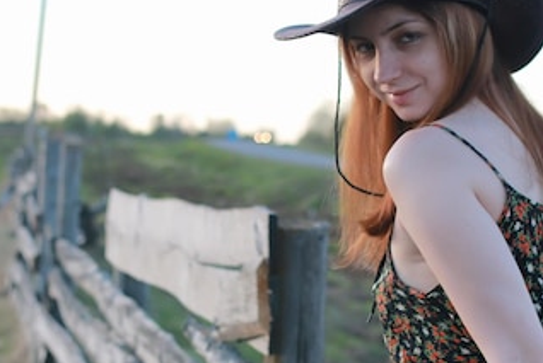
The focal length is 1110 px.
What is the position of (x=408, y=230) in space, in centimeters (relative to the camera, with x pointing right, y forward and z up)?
(19, 156, -7)

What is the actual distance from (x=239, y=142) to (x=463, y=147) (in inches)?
1714

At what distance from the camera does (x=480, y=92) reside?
5.69 feet

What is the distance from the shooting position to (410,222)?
1.54 m

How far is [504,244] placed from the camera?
1.50 metres

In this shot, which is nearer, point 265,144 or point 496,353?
point 496,353

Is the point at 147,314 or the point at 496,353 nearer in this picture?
the point at 496,353

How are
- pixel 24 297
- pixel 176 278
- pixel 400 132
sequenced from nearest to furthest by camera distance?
pixel 400 132 < pixel 176 278 < pixel 24 297

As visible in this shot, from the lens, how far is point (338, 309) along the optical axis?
967 centimetres

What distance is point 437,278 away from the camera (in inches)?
61.3

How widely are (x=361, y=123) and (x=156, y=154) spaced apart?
34.2 meters

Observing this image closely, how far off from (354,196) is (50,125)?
5756 centimetres

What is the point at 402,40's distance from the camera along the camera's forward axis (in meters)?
1.77

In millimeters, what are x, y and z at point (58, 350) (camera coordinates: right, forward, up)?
(-1112, 5761, -886)

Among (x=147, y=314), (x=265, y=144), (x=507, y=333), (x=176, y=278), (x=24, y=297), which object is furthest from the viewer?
(x=265, y=144)

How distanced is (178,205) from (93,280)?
1.89 m

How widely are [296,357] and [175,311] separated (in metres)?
5.99

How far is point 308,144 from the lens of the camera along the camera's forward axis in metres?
40.3

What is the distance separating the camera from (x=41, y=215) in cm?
743

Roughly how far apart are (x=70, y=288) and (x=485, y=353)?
4993 mm

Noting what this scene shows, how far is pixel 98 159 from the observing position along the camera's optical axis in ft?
109

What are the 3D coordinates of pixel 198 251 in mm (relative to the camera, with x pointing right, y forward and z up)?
(-223, 3424, -216)
